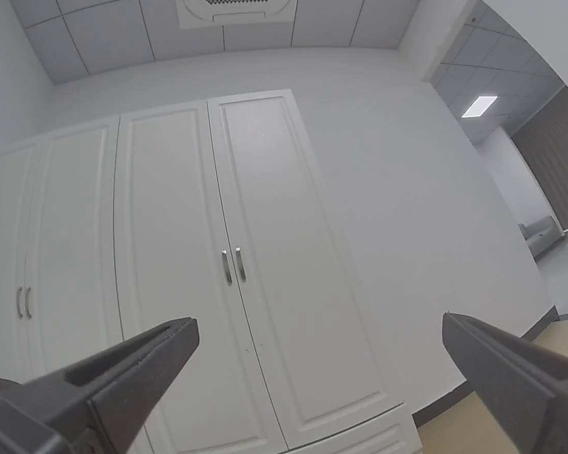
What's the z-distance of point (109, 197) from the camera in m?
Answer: 0.902
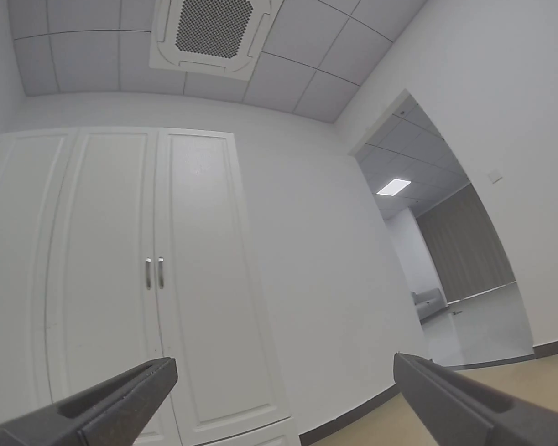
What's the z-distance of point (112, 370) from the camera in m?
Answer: 0.560
